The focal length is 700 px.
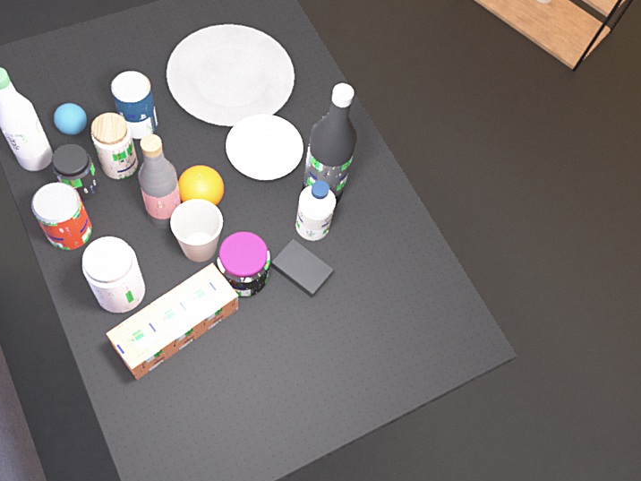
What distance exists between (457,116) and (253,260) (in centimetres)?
149.0

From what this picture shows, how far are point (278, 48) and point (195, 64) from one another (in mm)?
171

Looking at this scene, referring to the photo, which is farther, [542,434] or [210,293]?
[542,434]

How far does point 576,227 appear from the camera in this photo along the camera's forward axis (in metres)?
2.288

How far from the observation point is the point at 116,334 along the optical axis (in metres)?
1.094

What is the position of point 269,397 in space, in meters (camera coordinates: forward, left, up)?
(1.142, 0.082, -0.254)

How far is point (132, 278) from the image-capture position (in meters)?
1.093

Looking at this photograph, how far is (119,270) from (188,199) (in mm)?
211

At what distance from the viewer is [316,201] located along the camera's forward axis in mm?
1172

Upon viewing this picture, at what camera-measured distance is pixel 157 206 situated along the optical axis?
1.174 m

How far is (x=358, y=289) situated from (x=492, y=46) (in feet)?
5.478

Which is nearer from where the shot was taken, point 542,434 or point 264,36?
point 264,36

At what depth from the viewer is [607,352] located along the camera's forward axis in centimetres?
211.1

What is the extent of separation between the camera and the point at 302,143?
1.306m

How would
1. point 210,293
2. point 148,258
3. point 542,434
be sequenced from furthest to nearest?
point 542,434 → point 148,258 → point 210,293

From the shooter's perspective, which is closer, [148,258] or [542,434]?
[148,258]

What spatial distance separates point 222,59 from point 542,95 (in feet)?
4.876

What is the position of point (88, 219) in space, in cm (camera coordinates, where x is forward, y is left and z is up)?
(120.6, 39.6, 3.7)

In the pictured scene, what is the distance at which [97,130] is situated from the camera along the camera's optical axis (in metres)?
1.178

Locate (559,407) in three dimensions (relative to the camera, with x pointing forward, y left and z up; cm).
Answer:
(202.2, -68.8, -48.0)

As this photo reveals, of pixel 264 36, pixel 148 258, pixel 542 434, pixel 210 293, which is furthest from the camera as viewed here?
pixel 542 434

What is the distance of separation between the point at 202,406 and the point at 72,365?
3.101ft

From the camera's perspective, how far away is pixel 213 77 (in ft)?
4.588
